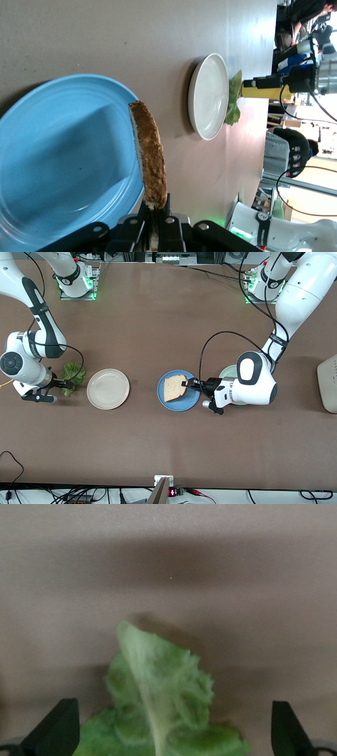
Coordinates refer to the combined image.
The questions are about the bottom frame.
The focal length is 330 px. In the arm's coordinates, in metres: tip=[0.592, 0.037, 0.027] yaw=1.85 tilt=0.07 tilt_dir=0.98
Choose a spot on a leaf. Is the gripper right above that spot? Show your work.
Leaf: at (157, 732)
Where the gripper would land: (178, 692)
Offset right in the image ≈ -0.012 m
Offset up in the image ≈ -0.024 m
Image right, in the arm's axes = (cos(yaw), sin(yaw)) = (cos(1.85), sin(1.85)) = (-0.276, 0.961)
Image up, in the arm's axes = (-sin(yaw), cos(yaw)) = (-0.961, -0.276)
Move = offset right · image right + offset up · image up = -0.012 · (-0.276, 0.961) + (-0.024) · (-0.961, -0.276) = (0.026, -0.005) m
New position = tip + move = (0.592, 0.037) + (0.026, -0.005) = (0.618, 0.032) m
Length of the move = √(0.026² + (-0.005)²) = 0.026 m
Lined up (within 0.02 m)? 0.026 ≥ 0.02, so no
